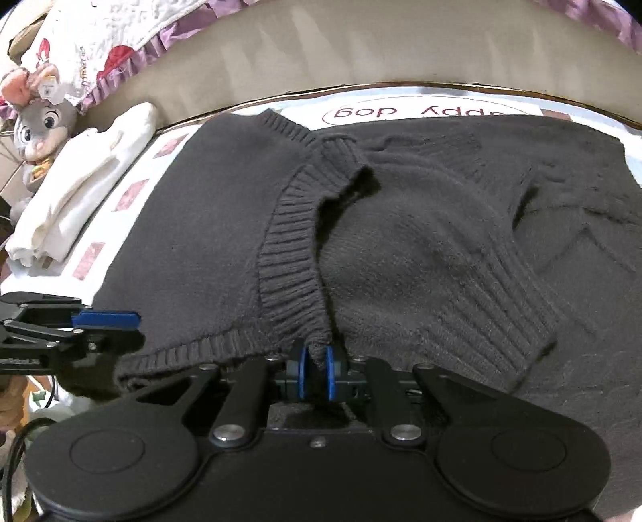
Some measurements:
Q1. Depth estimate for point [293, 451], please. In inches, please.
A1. 2.0

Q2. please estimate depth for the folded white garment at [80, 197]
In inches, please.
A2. 15.9

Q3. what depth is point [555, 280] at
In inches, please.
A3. 5.6

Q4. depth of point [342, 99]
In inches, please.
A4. 14.4

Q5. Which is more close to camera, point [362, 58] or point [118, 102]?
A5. point [362, 58]

